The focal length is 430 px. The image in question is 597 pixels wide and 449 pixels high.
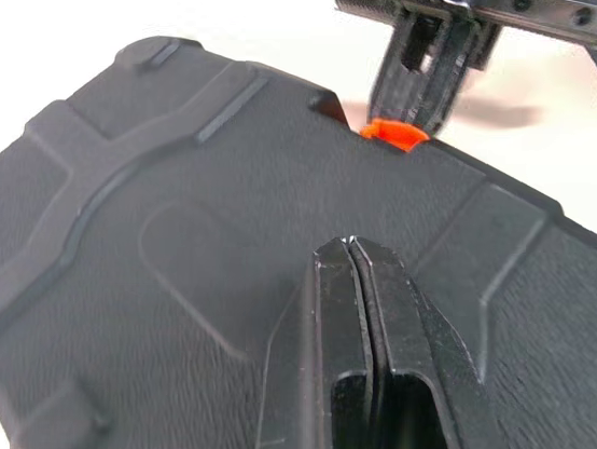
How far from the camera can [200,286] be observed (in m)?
0.120

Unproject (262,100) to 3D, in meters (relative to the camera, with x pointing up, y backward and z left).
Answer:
(0.046, -0.159, 0.013)

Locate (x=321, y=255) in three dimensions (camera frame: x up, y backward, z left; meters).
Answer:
(-0.007, -0.094, -0.005)

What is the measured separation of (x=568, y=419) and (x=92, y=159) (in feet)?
0.549

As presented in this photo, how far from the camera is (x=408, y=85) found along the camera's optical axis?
161 millimetres

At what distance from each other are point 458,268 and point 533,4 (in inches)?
4.00

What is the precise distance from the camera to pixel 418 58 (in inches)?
6.49

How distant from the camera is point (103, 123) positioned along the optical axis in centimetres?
17.2

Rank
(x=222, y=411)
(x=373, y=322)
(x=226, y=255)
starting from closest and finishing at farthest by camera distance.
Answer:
(x=373, y=322) → (x=222, y=411) → (x=226, y=255)

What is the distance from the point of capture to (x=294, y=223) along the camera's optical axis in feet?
0.414

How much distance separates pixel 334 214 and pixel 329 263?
3.7 cm

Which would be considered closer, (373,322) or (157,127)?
(373,322)

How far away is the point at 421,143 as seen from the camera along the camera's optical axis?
133 mm

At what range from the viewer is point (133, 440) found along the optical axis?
3.99 inches

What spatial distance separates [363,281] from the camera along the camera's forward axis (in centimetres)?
8.2

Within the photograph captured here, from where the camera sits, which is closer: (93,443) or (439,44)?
(93,443)

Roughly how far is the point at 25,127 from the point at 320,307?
175 millimetres

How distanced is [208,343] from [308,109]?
0.288 ft

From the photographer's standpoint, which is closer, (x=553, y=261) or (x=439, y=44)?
(x=553, y=261)

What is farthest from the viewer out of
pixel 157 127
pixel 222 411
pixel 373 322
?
pixel 157 127

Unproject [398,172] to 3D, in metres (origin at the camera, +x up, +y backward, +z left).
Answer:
(0.016, -0.126, -0.030)

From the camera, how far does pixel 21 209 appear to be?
15.8 centimetres

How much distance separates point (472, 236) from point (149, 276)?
9.2 cm
